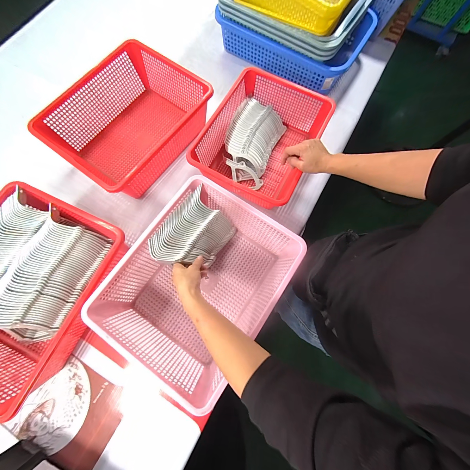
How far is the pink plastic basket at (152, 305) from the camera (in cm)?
47.5
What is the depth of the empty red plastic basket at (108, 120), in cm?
58.3
